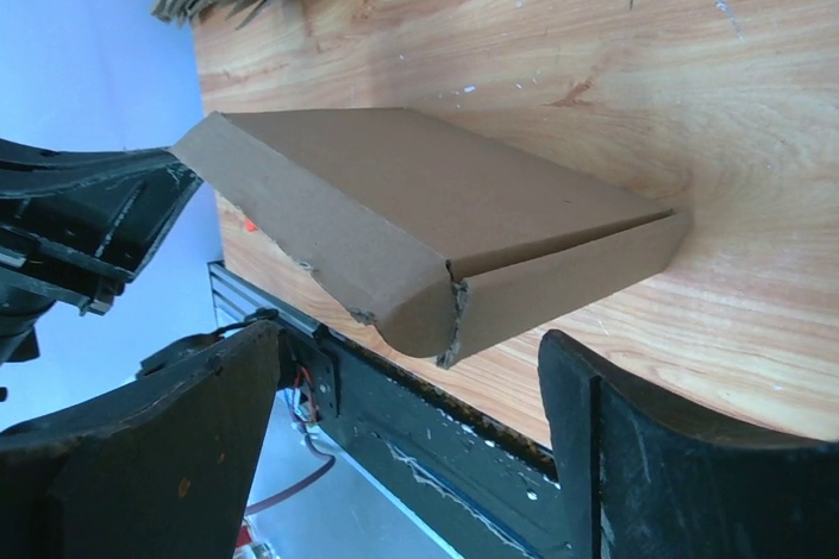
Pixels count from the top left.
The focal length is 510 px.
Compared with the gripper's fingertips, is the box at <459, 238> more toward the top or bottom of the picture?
top
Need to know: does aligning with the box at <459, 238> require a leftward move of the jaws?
no
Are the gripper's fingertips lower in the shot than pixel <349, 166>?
yes
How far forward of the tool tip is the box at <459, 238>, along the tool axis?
approx. 1.0 inches
